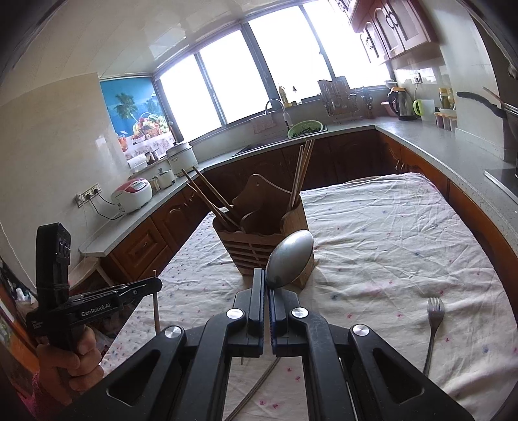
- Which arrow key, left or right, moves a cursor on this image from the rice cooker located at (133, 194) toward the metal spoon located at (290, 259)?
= right
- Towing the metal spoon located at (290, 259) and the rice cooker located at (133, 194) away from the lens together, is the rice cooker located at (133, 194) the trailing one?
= no
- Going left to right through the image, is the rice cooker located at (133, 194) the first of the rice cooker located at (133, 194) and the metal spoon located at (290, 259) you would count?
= yes
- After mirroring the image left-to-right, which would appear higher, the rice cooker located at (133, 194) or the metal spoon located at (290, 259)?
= the rice cooker
